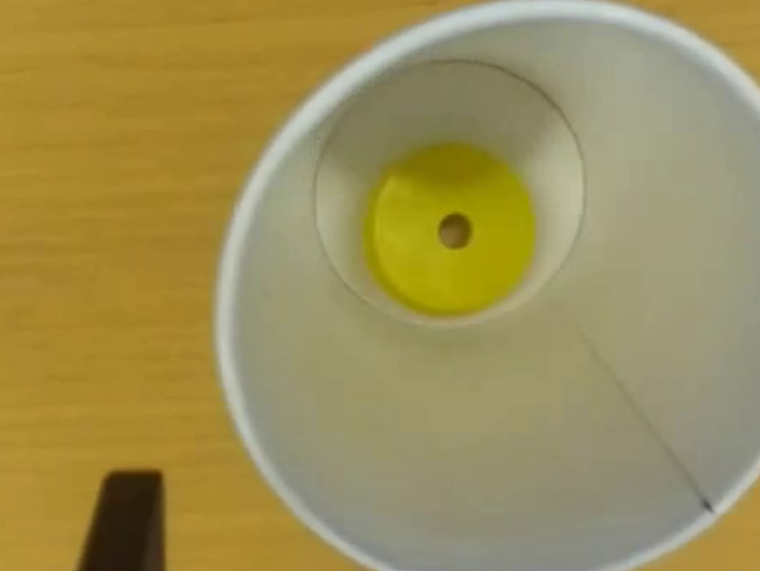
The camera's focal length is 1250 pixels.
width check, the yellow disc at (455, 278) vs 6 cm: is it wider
No
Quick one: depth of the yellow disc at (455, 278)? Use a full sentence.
The distance from the camera to the yellow disc at (455, 278) is 11.1 in.
